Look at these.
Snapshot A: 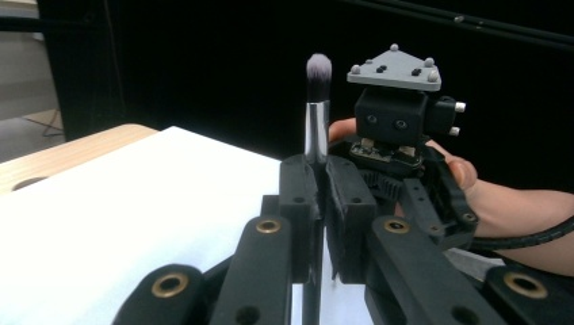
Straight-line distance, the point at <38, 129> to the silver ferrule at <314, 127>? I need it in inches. 86.1 inches
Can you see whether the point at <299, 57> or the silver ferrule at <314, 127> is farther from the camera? the point at <299, 57>
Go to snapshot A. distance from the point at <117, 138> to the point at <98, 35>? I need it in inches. 35.8 inches
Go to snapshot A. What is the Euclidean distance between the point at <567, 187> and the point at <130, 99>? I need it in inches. 71.7 inches
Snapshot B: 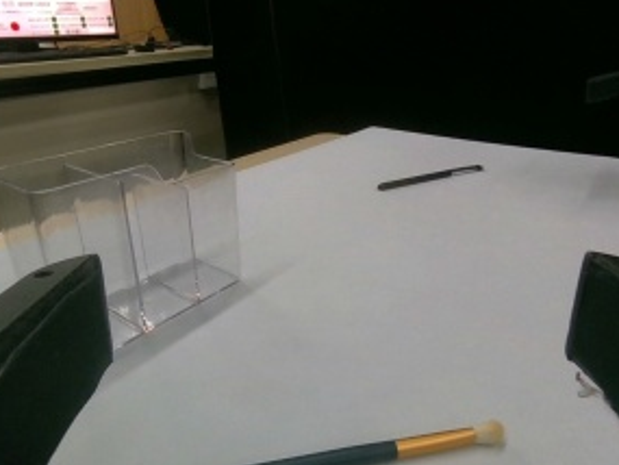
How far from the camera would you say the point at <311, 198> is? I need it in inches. 19.6 inches
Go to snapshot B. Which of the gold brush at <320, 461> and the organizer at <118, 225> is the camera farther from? the organizer
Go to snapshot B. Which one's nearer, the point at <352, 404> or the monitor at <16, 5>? the point at <352, 404>
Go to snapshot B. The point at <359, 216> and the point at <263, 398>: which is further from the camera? the point at <359, 216>
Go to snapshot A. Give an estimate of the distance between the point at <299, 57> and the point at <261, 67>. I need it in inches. 6.5 inches
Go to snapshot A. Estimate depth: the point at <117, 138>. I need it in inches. 21.2 inches
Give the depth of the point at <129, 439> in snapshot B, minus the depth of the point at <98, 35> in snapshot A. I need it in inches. -38.0 inches
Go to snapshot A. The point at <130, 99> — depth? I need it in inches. 55.2 inches
